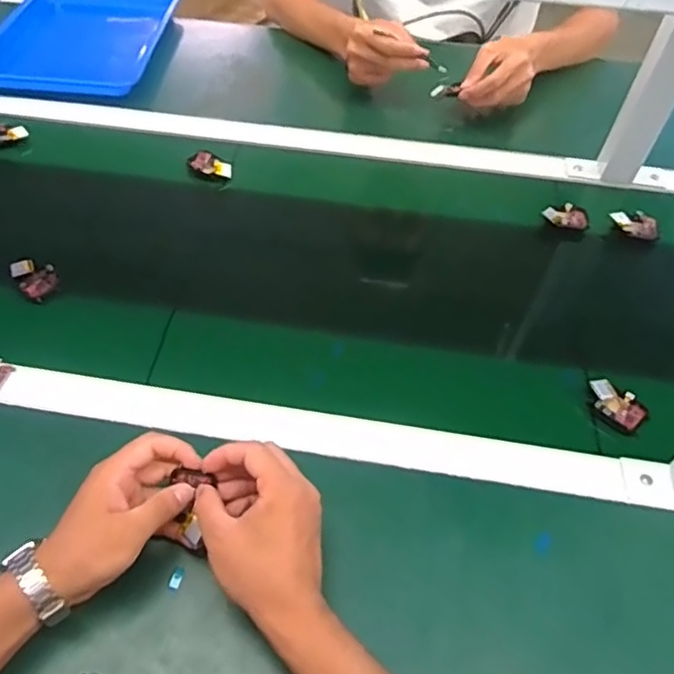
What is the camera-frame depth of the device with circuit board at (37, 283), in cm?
66.4
